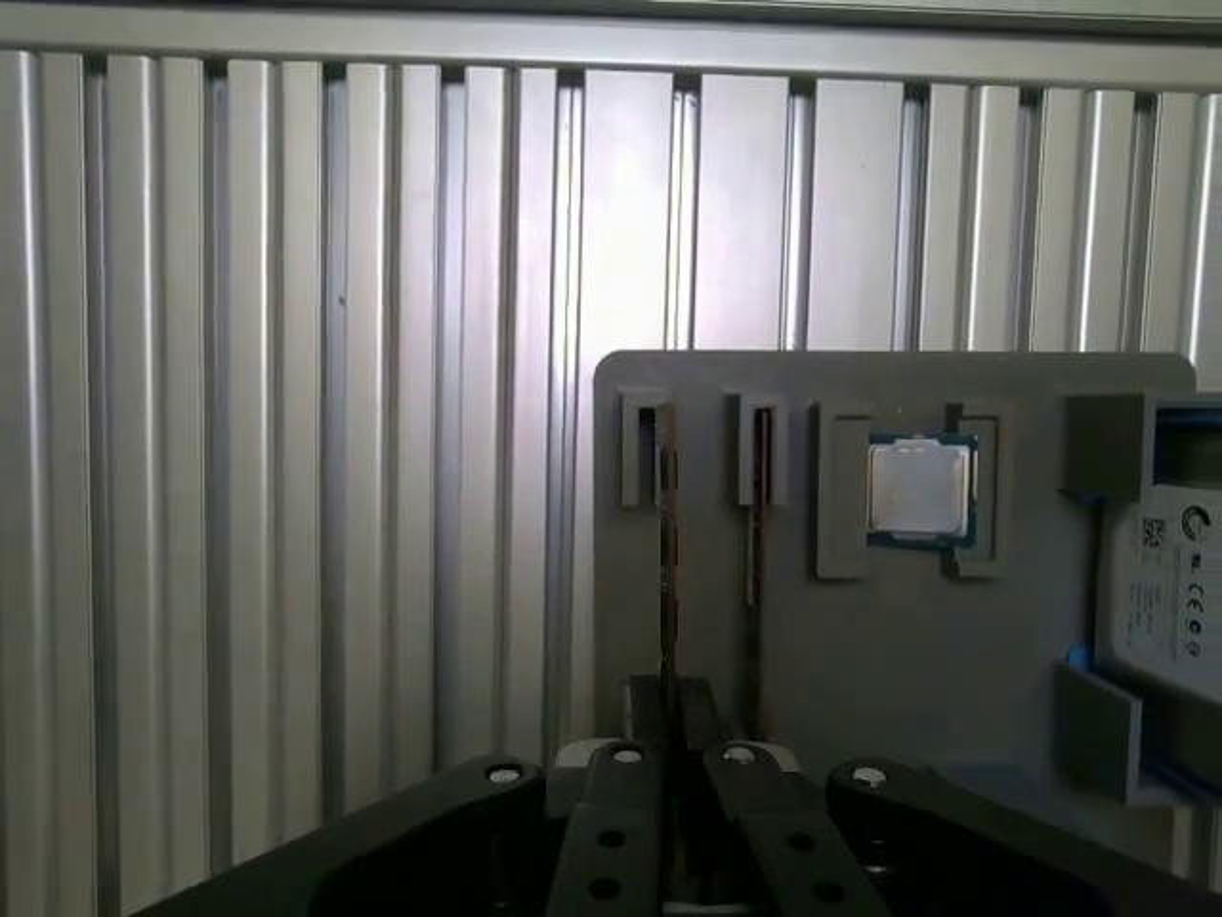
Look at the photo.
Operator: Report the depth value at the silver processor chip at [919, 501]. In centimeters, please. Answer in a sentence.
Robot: In this image, the depth of the silver processor chip at [919, 501] is roughly 24.6cm.
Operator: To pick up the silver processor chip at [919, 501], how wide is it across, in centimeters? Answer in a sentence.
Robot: The silver processor chip at [919, 501] is approximately 3.2cm in width.
